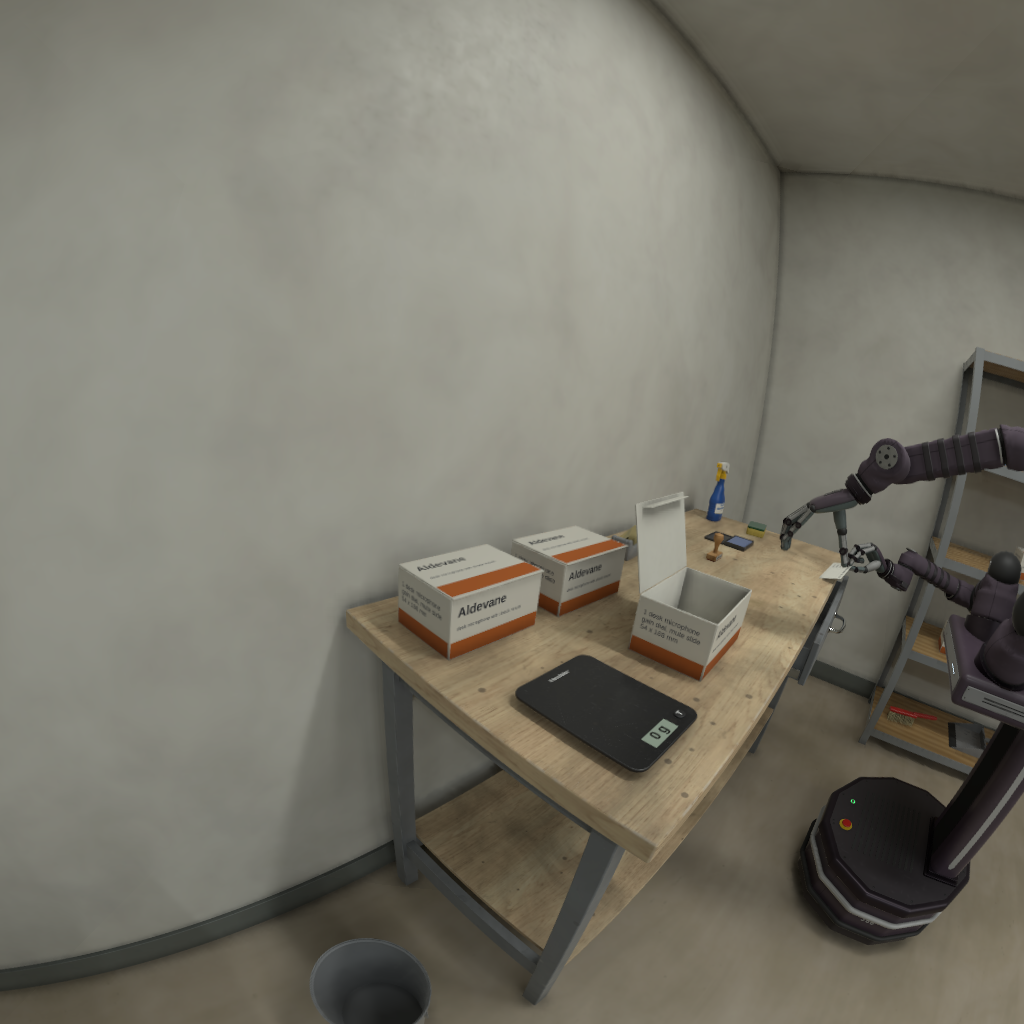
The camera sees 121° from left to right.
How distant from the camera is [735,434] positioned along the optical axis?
2075 millimetres

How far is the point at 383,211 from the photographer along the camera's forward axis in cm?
68.1

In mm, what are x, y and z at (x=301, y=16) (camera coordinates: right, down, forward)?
(-338, -796, 428)

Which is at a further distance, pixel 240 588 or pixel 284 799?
pixel 284 799

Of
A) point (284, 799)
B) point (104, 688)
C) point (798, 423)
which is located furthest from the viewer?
point (798, 423)

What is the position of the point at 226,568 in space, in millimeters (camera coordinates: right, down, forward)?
(-449, 89, 668)

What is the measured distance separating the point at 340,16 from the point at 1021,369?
2.33 m

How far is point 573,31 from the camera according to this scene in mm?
786

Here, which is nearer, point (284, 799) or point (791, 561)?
point (284, 799)

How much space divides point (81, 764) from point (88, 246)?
2.628 ft

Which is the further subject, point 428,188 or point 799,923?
point 799,923

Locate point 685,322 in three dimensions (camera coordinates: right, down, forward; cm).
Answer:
(58.4, -63.8, 147.6)

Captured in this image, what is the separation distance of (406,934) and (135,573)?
1.10 m

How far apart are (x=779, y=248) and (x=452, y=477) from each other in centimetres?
234.9

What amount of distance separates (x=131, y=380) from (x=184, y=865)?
968 millimetres

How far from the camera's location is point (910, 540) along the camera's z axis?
5.997ft

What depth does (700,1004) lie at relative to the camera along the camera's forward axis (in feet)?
2.29

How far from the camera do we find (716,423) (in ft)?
6.13

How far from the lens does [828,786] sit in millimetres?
1446

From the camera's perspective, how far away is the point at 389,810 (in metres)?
1.08

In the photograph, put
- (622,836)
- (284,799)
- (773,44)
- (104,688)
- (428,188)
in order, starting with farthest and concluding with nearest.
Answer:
(773,44), (284,799), (428,188), (104,688), (622,836)

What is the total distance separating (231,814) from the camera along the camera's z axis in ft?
2.45

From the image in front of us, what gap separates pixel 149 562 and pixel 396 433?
18.61 inches
